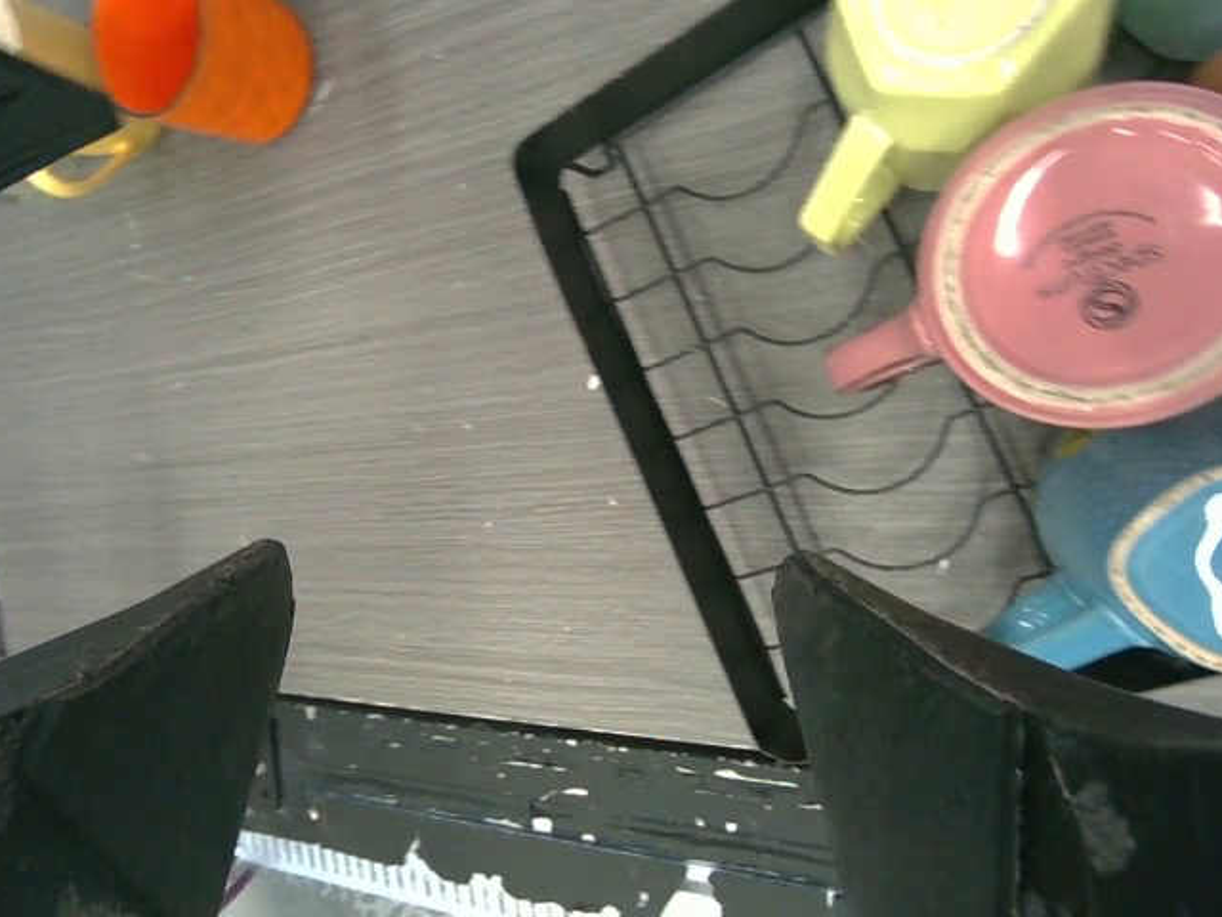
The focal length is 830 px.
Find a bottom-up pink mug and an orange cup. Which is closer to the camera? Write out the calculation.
Bottom-up pink mug: at (1121, 253), depth ≈ 20.4 cm
Orange cup: at (205, 62), depth ≈ 41.5 cm
Depths: 20.4 < 41.5
Closer to the camera: bottom-up pink mug
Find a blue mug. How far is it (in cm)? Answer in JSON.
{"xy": [1196, 507], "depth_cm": 21.2}
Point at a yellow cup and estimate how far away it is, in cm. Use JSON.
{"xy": [942, 65], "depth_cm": 22.0}
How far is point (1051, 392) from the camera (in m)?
0.214
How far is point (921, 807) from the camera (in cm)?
9.3
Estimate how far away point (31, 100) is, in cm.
27.7
